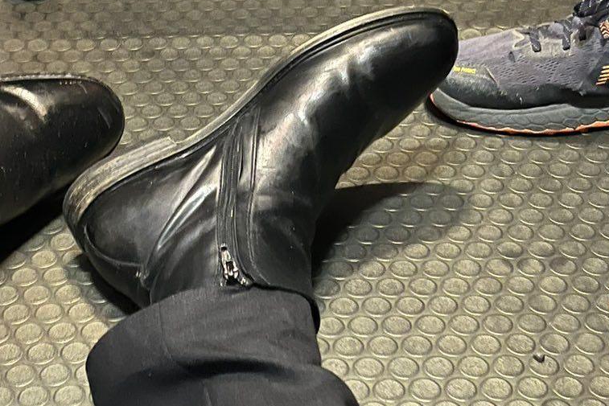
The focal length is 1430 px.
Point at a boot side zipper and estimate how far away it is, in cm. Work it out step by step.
Position in the image: (228, 215)
Opposite edges: (230, 134), (230, 284)
Span in pixels = 284 - 134 = 150 px
Physical span: about 9.6 cm
Distance from the camera = focal length * physical span / span in pixels = 1430 * 9.6 / 150 = 91.5 cm
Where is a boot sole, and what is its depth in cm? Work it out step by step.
Position in the image: (174, 149)
Opposite edges: (63, 208), (442, 12)
Span in pixels = sqrt((442 - 63)^2 + (208 - 12)^2) = 427 px
Physical span: about 29.5 cm
Distance from the camera = focal length * physical span / span in pixels = 1430 * 29.5 / 427 = 98.8 cm
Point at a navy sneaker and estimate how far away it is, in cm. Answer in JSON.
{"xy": [591, 76], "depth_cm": 113.2}
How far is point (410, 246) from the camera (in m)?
1.05
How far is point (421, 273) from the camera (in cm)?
103.3
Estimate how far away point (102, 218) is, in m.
0.97
